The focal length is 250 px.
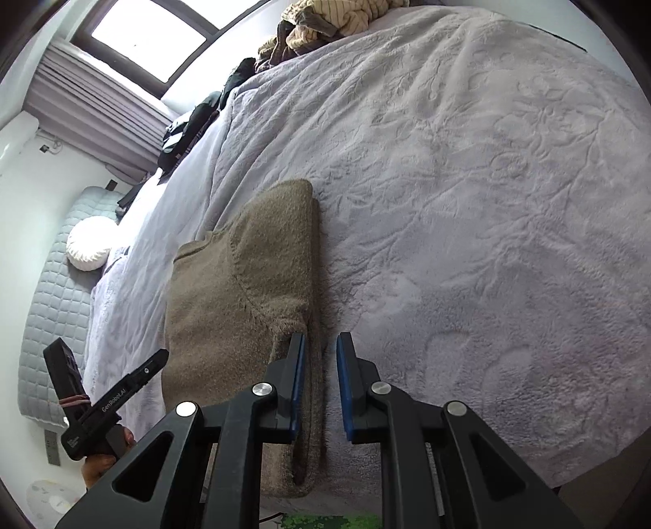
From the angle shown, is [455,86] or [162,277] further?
[162,277]

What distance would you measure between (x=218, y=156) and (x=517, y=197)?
59.1 cm

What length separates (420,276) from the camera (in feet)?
0.469

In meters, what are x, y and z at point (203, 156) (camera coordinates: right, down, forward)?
(-0.331, -0.303, 0.587)

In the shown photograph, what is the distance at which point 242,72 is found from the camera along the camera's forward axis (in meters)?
0.777

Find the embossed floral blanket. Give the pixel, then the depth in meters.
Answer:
(468, 183), 0.151 meters

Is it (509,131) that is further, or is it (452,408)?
(509,131)

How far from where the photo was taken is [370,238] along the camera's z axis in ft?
0.611

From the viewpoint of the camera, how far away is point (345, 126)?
28.7cm

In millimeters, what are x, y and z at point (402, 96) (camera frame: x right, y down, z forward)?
(95, -208, 247)

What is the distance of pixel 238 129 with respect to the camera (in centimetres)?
49.5

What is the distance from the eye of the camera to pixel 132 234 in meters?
0.914

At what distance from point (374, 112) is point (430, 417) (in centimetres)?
31.1

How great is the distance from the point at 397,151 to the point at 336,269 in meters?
0.128

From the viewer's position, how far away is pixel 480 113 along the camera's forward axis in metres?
0.165

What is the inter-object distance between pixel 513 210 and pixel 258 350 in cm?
19.0

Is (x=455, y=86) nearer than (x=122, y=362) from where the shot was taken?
Yes

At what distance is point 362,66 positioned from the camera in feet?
1.013
